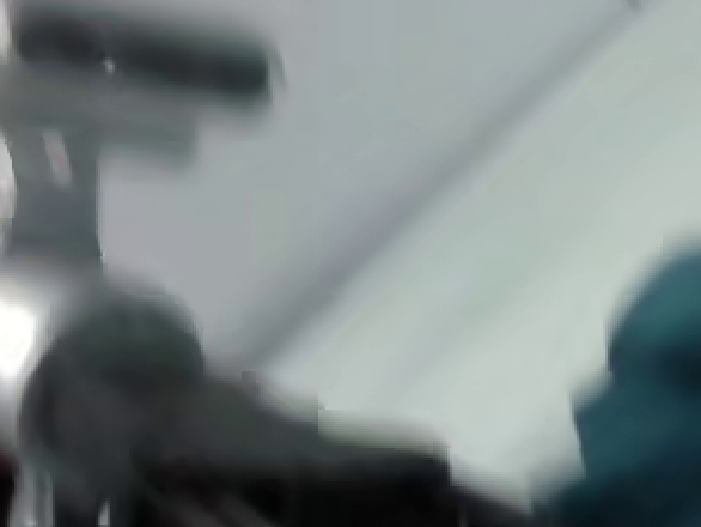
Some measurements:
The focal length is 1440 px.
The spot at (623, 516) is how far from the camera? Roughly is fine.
0.43 meters
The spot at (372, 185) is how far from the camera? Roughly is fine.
0.82 meters
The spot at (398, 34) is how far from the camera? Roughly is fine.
0.81 meters
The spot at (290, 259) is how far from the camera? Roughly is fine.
0.82 meters
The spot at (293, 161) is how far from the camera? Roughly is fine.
0.81 meters
